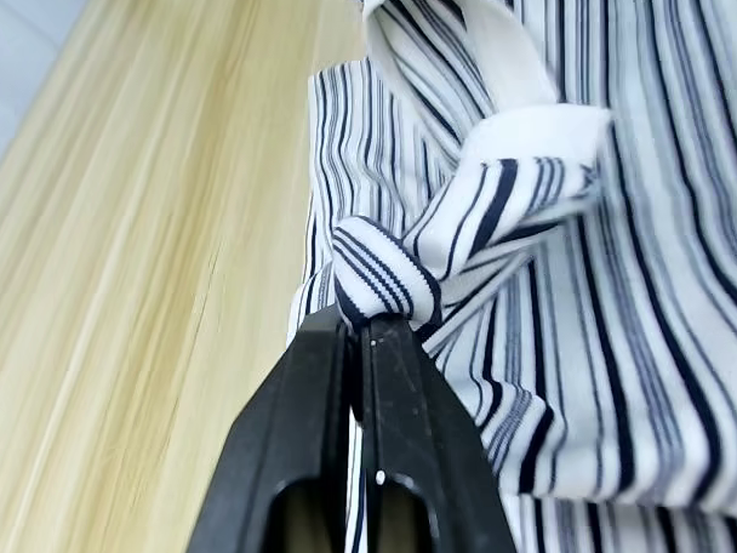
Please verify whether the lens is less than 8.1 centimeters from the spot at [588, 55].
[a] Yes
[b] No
b
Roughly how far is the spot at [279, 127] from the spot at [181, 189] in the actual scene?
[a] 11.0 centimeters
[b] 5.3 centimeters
a
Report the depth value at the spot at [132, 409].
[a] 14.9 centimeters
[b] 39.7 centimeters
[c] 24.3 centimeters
c
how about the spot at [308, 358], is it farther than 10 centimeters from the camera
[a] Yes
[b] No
b
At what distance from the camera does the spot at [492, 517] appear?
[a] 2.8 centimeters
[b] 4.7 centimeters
b
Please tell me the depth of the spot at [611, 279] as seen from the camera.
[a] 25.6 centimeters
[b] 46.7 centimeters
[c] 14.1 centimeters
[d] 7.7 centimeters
c
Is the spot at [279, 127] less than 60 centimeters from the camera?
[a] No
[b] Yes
b
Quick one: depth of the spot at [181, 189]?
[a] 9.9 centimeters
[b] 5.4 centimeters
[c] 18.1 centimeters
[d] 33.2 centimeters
d
